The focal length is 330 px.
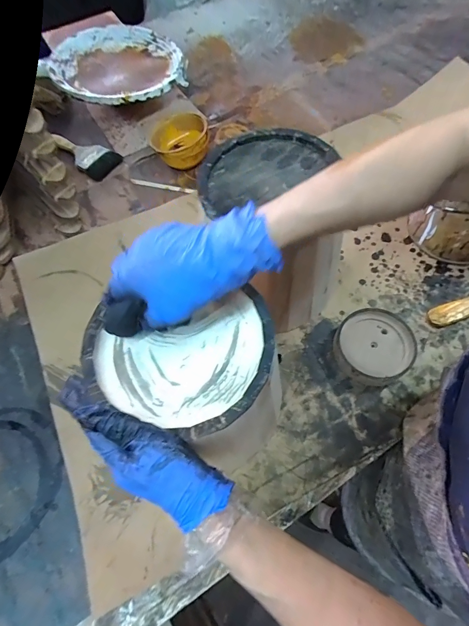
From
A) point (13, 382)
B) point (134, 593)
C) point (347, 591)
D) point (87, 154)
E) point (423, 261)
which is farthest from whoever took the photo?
point (87, 154)

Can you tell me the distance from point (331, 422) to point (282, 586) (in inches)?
10.10

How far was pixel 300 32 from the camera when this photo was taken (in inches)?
34.45

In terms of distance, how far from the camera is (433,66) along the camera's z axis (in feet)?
2.536

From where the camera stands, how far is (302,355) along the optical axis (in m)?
0.507

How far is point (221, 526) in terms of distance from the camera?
0.782 feet

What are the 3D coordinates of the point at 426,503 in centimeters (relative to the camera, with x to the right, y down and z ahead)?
(15.4, 15.3, 26.4)

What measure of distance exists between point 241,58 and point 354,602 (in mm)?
1058

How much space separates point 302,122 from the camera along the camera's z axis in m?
0.730

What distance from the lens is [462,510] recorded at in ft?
0.607

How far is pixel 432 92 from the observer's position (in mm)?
675

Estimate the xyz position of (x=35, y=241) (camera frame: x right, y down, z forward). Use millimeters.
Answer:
(-370, -132, 613)

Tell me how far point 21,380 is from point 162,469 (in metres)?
0.367

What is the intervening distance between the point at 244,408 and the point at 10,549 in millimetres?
371

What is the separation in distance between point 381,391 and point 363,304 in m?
0.139

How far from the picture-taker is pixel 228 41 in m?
0.888

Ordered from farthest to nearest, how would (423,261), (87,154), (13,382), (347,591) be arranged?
(87,154) → (423,261) → (13,382) → (347,591)

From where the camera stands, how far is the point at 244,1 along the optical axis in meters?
0.968

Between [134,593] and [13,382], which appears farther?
[13,382]

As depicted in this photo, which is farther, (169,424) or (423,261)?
(423,261)

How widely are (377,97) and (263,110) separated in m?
0.268

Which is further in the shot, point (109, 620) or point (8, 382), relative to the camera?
point (8, 382)

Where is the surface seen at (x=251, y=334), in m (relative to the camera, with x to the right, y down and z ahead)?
(0.017, 0.021, 0.316)
